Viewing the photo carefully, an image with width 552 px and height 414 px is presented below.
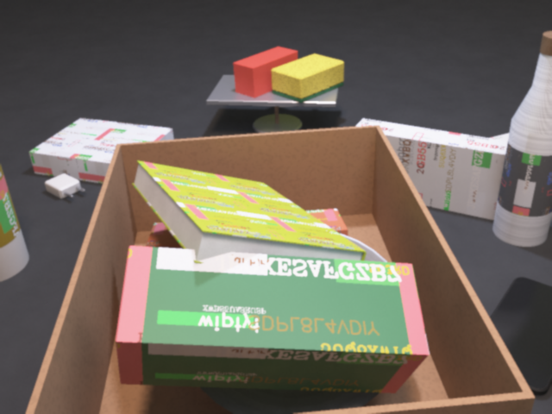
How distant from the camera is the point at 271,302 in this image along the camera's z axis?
40.5 cm

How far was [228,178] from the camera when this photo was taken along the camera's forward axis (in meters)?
0.62

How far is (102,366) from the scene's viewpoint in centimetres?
52.3

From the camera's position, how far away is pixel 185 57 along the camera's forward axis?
134.1cm

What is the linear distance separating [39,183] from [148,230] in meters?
0.23

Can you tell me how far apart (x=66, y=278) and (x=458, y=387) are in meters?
0.43

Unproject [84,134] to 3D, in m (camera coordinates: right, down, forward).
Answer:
(-0.289, -0.110, 0.914)

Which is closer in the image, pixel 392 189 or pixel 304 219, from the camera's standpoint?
pixel 304 219

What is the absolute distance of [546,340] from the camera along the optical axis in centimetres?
54.6

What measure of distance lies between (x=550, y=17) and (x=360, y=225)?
1.08 m

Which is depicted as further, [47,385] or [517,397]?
[47,385]

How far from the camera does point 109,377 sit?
537 mm

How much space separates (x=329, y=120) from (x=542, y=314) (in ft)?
1.73

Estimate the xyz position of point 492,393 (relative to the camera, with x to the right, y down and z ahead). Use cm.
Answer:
(14.5, 12.5, 40.4)

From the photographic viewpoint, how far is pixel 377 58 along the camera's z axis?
4.202 ft

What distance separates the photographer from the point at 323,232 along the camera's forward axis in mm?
496

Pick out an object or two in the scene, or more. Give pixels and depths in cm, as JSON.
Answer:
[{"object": "block", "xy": [260, 71], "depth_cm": 91.1}, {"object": "phone", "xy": [528, 330], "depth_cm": 55.8}]
